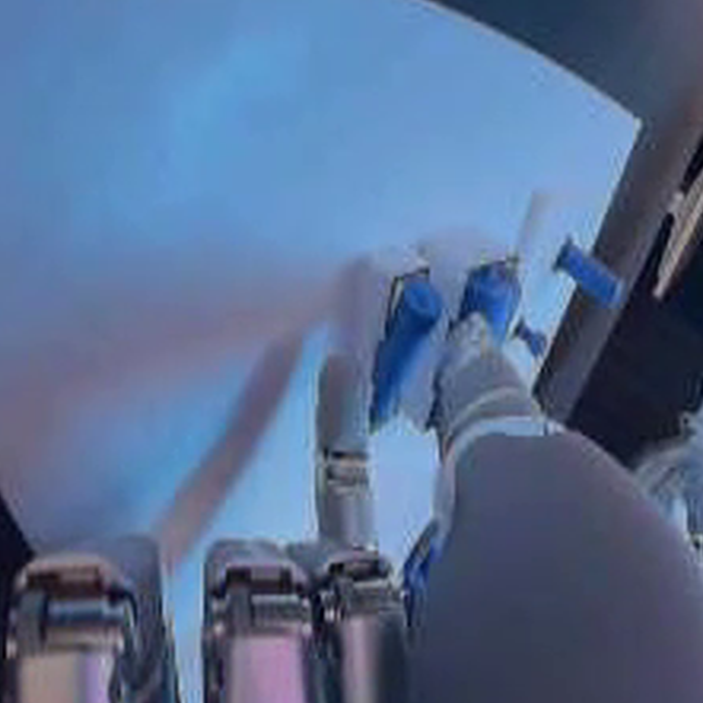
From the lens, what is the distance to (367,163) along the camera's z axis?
125 mm

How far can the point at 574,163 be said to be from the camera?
0.22 meters

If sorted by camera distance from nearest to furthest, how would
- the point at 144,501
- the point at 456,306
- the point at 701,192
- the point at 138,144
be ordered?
the point at 138,144 → the point at 144,501 → the point at 456,306 → the point at 701,192

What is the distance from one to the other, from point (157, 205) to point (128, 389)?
0.116 feet

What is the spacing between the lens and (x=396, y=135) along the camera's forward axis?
0.13 m

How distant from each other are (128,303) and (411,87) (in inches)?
3.55

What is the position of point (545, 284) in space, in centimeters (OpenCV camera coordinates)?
(12.5, -4.0, 26.5)

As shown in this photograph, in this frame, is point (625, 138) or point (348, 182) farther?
point (625, 138)

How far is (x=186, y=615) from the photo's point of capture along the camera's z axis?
143 millimetres

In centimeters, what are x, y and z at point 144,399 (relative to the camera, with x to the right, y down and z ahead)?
(-5.2, 0.7, 10.2)

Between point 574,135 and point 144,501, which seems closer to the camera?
point 144,501

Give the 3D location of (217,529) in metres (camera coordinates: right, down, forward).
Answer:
(-0.048, 0.047, 0.140)

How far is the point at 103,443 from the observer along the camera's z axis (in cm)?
9.7

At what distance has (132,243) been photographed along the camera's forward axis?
0.09 meters

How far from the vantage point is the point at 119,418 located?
0.10 m

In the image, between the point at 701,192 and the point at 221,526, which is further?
the point at 701,192

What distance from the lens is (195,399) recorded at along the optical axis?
0.377 ft

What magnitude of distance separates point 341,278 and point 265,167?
43 mm

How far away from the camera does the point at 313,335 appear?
0.457 ft

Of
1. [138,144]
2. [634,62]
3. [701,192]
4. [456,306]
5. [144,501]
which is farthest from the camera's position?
[701,192]

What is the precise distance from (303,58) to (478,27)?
68 millimetres

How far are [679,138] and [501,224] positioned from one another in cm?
41.9

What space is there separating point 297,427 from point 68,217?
0.10m
